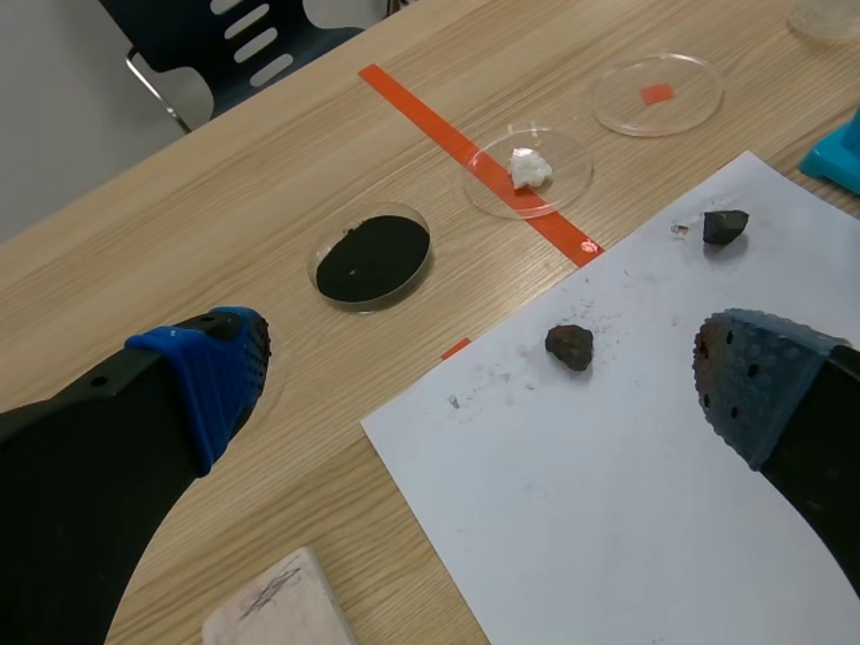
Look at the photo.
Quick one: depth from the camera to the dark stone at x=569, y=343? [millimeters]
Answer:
280
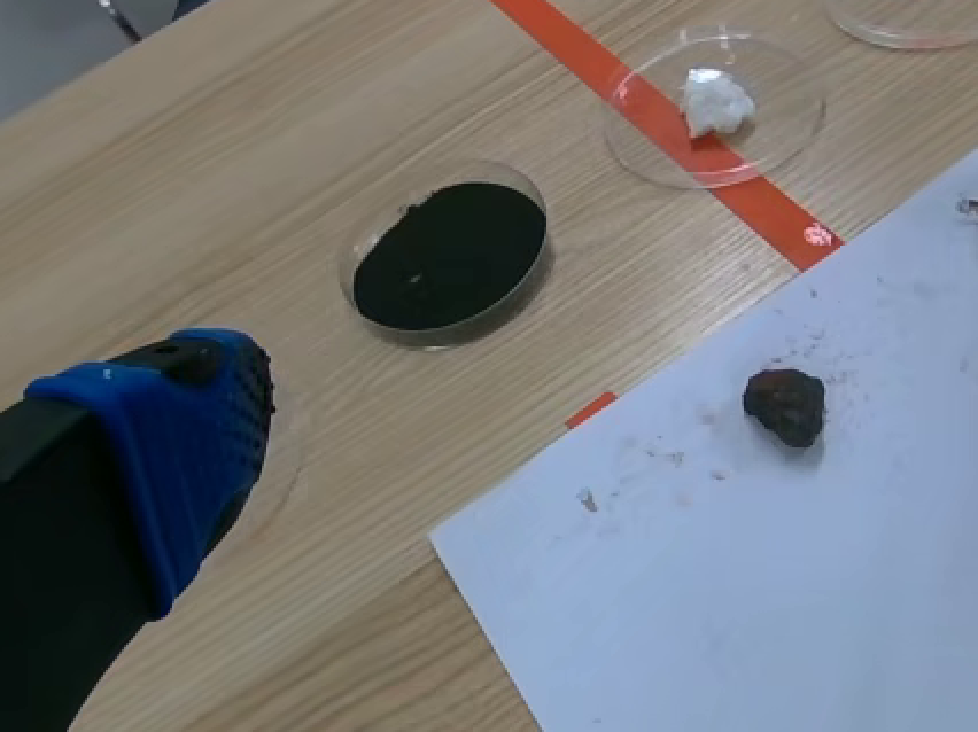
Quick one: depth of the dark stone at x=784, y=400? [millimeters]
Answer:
281
